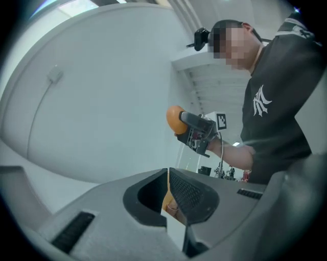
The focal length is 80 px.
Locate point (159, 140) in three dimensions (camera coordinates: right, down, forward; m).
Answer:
(-0.062, 0.147, 1.072)

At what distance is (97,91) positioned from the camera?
417 millimetres

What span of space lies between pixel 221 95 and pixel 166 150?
1744 mm

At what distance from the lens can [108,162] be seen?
0.542 metres

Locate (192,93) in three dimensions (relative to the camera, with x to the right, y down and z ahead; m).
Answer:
(0.641, -0.834, 1.627)

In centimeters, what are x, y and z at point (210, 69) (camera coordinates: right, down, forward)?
(82.1, -109.2, 105.2)

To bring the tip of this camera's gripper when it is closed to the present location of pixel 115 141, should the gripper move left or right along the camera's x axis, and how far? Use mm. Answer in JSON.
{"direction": "left", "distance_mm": 419}

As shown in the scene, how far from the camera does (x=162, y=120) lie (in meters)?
1.061

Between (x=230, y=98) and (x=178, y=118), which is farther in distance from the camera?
(x=230, y=98)

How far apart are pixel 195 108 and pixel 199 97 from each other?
0.347 m

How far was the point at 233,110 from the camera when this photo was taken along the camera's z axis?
1.631 meters

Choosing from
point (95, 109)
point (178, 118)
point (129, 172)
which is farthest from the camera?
point (129, 172)

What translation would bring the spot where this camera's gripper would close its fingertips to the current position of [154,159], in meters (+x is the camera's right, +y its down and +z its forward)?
(-0.147, 0.364, 0.918)

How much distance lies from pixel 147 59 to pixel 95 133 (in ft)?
2.971

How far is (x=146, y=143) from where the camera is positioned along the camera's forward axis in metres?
0.881

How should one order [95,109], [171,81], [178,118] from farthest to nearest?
[171,81] > [95,109] > [178,118]

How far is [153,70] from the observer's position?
78.2cm

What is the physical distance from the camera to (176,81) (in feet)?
3.833

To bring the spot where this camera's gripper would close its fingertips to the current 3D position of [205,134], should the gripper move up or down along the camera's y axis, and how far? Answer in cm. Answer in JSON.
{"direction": "up", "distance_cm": 3.8}

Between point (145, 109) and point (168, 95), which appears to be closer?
point (145, 109)

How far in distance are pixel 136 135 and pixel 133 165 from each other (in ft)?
1.064

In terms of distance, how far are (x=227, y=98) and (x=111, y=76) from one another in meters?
2.143

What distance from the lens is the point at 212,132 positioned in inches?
8.33

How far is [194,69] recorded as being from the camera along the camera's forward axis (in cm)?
117.9

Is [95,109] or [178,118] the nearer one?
[178,118]

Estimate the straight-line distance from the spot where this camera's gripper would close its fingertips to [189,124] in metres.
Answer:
0.139

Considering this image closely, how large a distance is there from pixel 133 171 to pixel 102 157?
0.373 m
